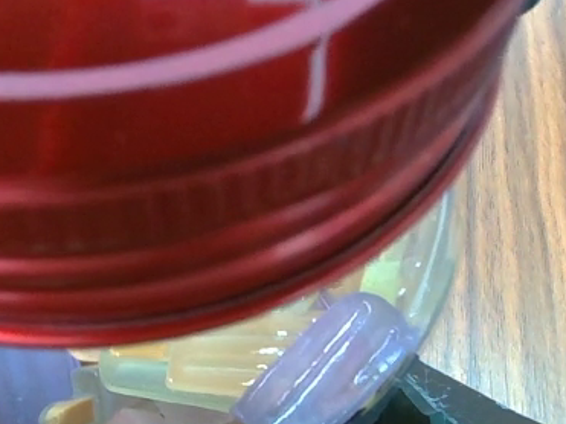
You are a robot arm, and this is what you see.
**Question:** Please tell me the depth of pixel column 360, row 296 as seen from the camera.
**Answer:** About 7.5 centimeters.

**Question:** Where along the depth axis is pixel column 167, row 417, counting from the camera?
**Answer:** About 7.2 centimeters.

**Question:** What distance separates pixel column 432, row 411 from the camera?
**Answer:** About 9.0 centimeters.

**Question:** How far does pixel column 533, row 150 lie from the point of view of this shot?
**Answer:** About 20.1 centimeters.

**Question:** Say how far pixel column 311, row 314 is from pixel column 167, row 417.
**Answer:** About 2.2 centimeters.

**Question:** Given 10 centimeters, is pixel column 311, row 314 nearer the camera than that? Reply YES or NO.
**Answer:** YES.

